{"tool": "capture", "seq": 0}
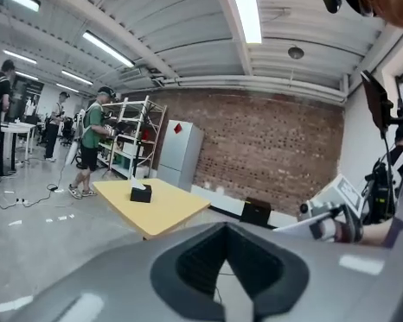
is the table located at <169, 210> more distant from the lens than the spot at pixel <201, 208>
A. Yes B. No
B.
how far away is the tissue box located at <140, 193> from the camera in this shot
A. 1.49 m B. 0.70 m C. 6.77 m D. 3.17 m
B.
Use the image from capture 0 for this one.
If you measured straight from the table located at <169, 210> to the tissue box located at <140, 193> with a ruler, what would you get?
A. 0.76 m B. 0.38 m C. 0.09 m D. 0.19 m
D.
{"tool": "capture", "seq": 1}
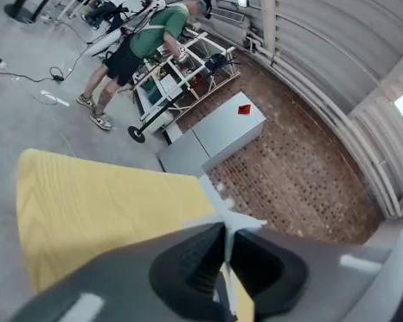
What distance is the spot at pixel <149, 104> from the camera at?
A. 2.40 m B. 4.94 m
A.
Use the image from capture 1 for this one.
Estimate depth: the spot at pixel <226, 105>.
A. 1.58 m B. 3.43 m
A.
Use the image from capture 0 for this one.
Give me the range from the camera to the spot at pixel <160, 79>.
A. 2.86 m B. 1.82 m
A.
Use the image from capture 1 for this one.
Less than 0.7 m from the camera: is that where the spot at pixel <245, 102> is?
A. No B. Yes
A.
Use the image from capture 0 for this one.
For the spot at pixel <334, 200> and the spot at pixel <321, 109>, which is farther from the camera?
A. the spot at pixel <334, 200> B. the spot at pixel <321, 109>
B.
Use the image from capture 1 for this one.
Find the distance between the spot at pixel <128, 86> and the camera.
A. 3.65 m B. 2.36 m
B.
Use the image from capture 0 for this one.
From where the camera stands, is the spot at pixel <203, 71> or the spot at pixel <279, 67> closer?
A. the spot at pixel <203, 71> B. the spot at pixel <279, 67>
B.
